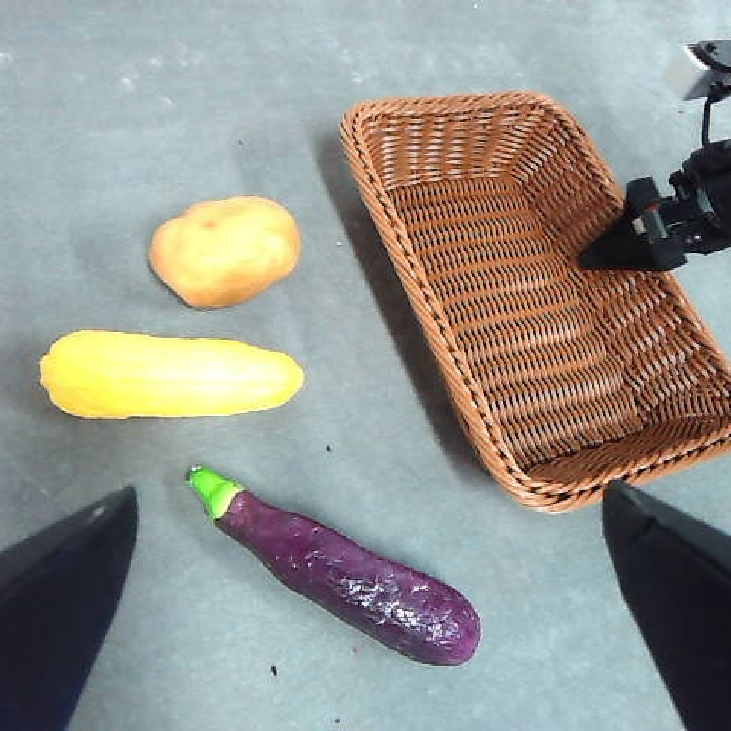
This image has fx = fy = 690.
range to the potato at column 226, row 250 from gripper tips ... 285 millimeters.
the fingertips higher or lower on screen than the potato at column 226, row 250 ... Lower.
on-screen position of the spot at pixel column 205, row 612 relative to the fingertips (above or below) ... Below.
